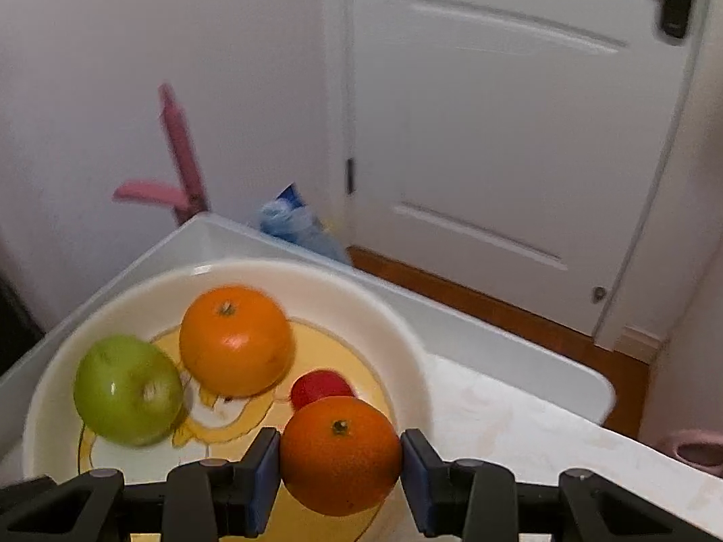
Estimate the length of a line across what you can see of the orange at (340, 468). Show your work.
Actual span ≈ 3.3 cm
Edge pixels: (340, 396), (340, 516)
Span in the image = 516 − 396 = 120 px
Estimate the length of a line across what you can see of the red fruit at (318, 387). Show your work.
Actual span ≈ 2.8 cm
Edge pixels: (289, 395), (345, 380)
Span in the image = √((345 − 289)² + (395 − 380)²) = 58 px
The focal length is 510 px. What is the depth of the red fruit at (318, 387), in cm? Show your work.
Depth = focal length × actual span / span in the image = 510 × 2.8 / 58 = 24.6 cm
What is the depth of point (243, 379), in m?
0.241
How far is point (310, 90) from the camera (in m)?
1.141
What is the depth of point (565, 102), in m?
0.906
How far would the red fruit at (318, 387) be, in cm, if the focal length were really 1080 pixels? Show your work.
Depth = focal length × actual span / span in the image = 1080 × 2.8 / 58 = 52.1 cm
